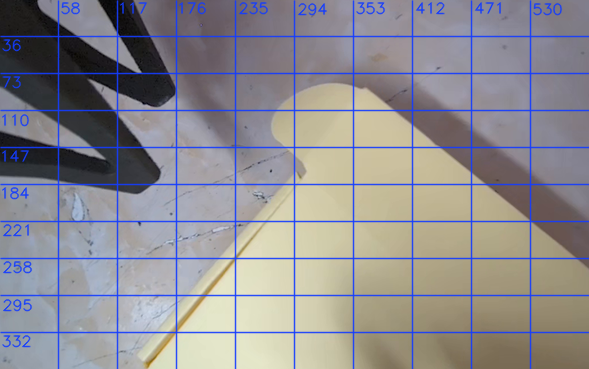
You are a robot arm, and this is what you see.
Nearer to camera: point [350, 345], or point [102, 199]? Point [350, 345]
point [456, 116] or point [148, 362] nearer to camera Point [148, 362]
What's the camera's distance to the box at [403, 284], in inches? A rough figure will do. 6 inches
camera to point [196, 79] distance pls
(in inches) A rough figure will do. 9 inches
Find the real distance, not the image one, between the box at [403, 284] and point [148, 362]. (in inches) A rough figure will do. 4 inches
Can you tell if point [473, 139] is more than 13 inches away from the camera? No
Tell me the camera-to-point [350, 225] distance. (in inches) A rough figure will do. 6 inches
